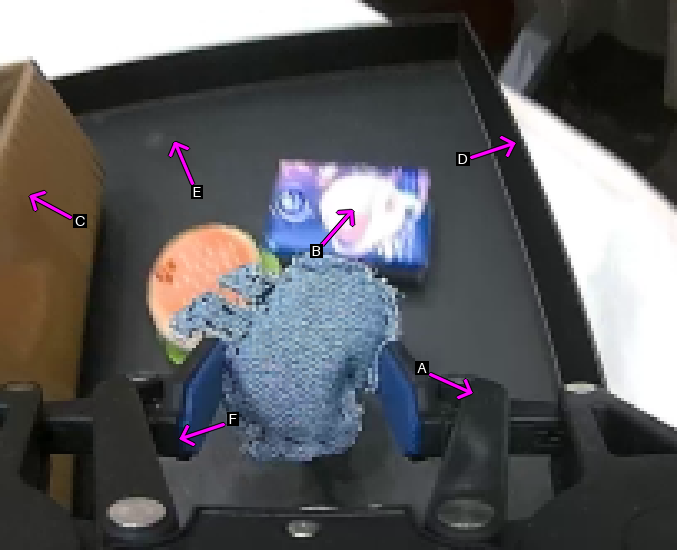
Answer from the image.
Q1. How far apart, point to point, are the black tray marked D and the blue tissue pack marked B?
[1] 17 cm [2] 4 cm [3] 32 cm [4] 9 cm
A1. 4

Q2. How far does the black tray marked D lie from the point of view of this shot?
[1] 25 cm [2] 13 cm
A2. 1

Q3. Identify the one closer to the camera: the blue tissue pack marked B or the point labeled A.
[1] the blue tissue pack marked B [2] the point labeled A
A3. 2

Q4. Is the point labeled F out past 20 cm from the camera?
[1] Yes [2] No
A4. 2

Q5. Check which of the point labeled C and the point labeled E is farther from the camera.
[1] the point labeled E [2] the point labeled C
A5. 1

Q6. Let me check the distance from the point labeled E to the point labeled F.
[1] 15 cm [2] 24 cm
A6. 2

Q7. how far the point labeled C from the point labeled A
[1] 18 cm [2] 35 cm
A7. 1

